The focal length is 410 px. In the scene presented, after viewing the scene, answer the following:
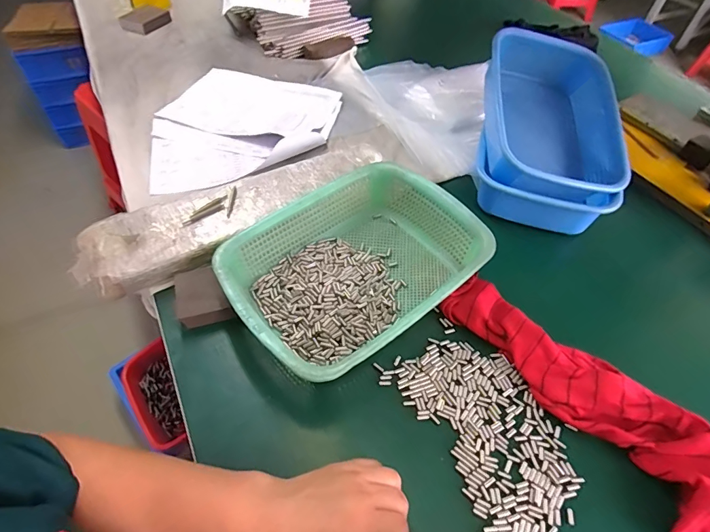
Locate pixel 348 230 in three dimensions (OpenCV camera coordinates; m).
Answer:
(-0.009, -0.052, 0.605)

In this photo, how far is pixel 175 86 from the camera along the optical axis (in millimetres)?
811

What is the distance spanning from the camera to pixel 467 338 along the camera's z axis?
50.5 cm

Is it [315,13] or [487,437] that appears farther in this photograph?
[315,13]

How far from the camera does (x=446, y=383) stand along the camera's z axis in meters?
0.47

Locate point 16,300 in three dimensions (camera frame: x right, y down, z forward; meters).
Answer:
(-1.276, 0.130, 1.541)

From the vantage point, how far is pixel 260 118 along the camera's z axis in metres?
0.76

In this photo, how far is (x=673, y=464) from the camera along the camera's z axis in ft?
1.31

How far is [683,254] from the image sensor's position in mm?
669

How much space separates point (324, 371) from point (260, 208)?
0.914ft

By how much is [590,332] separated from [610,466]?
38.9 cm

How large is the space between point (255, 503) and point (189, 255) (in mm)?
311

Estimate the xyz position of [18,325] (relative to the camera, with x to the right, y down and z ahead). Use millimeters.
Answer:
(-1234, 218, 1498)

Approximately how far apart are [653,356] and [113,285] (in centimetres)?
82.5

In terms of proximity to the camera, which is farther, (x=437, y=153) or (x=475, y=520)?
(x=437, y=153)

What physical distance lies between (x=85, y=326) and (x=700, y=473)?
1.81 m

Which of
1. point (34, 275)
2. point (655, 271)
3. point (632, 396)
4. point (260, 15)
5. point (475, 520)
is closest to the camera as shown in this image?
point (475, 520)

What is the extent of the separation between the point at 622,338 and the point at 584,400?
1.210ft

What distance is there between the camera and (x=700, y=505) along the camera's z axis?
37.4 cm

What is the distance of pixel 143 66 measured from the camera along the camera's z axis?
0.85 m

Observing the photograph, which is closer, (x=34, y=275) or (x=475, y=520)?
(x=475, y=520)

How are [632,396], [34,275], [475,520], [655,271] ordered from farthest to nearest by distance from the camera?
[34,275]
[655,271]
[632,396]
[475,520]

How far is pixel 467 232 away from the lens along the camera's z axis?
52.4cm
